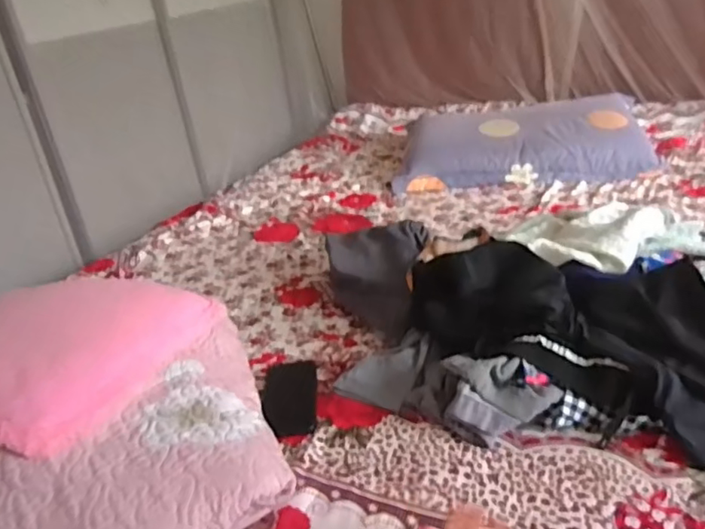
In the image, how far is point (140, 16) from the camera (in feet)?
5.47

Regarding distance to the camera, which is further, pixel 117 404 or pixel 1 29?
pixel 1 29

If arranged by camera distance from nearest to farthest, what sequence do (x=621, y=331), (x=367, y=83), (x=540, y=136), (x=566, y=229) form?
(x=621, y=331) → (x=566, y=229) → (x=540, y=136) → (x=367, y=83)

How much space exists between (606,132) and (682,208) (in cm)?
31.7

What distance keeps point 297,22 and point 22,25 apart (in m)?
0.94

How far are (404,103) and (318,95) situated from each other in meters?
0.35

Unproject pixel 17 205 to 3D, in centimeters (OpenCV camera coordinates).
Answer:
(-82.8, -14.6, 140.6)

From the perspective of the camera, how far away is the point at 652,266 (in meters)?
0.80

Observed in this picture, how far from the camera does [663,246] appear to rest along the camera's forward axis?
2.843ft

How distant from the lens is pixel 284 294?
1103 millimetres

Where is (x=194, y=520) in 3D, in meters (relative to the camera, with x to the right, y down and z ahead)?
(-0.164, 0.265, 0.590)

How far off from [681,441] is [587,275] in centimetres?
24.7

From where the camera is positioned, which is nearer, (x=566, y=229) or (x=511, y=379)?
(x=511, y=379)

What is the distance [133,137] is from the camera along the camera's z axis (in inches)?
68.38

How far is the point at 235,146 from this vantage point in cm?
170.8

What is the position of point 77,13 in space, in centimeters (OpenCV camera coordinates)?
(-72.9, -66.7, 150.9)

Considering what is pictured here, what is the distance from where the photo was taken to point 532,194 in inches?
55.31

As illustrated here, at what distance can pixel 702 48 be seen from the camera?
1.70m

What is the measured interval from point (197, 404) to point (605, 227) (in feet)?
2.12

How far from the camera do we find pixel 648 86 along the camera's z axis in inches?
67.54

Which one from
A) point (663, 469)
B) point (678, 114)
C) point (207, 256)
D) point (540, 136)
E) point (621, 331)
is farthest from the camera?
point (678, 114)

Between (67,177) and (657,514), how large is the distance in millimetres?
1532
